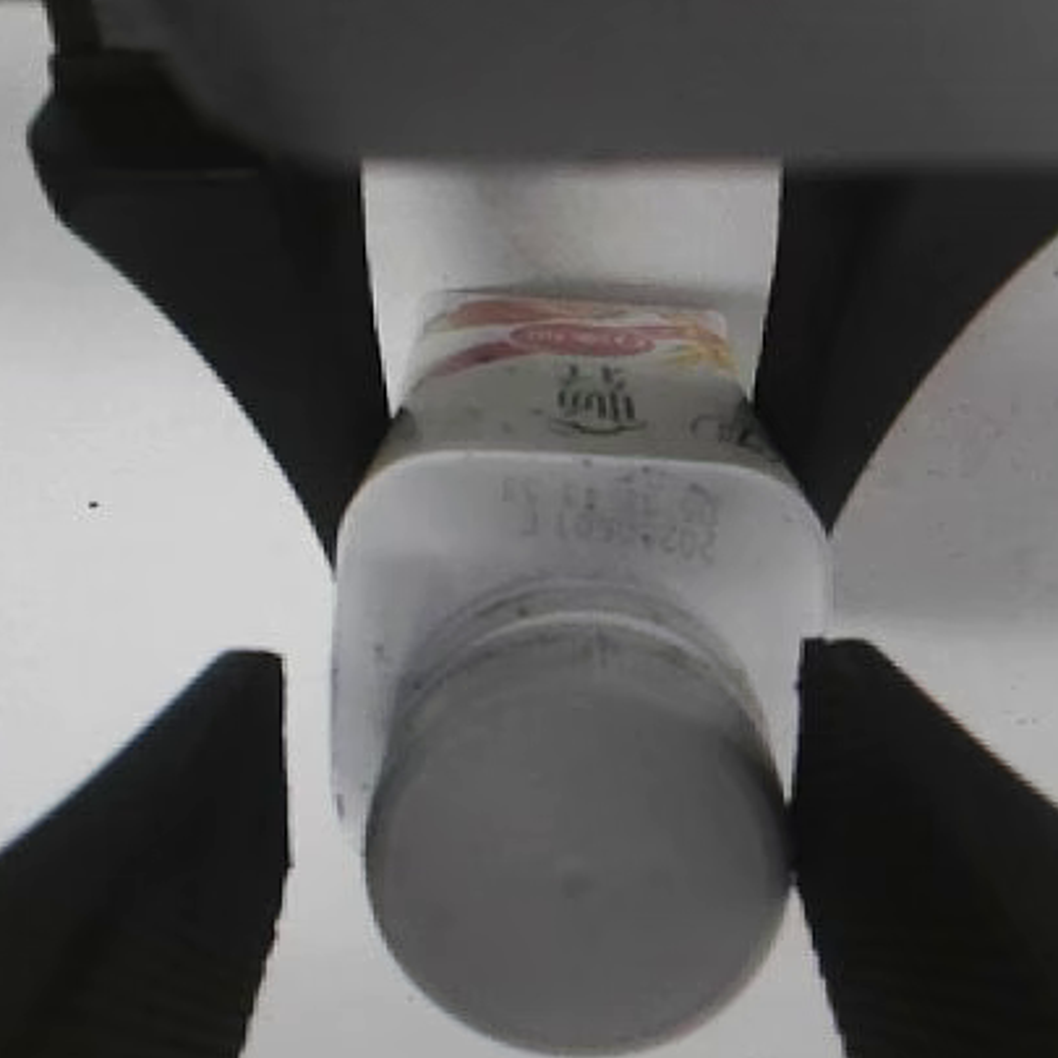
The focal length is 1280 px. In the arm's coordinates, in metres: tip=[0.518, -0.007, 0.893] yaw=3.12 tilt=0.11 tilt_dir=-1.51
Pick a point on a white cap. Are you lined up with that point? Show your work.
White cap: pixel (578, 863)
Going straight down, the gripper lands at: (544, 743)
Gap right in the picture: about 0.003 m
Gap up in the picture: about -0.007 m
Picture right, in the arm's axes = (cos(yaw), sin(yaw)) = (cos(3.12), sin(3.12)) = (-1.000, 0.022)
Picture up, in the arm's axes = (-sin(yaw), cos(yaw)) = (-0.022, -1.000)
Move = gap right * picture right + gap up * picture up = 0.003 * (-1.000, 0.022) + (-0.007) * (-0.022, -1.000) = (-0.003, 0.007) m
Goal = tip + move = (0.518, -0.007) + (-0.003, 0.007) = (0.515, 0.000) m
Length of the move = sqrt((-0.003)^2 + 0.007^2) = 0.008 m
Lined up (within 0.02 m)? 0.008 < 0.02, so yes
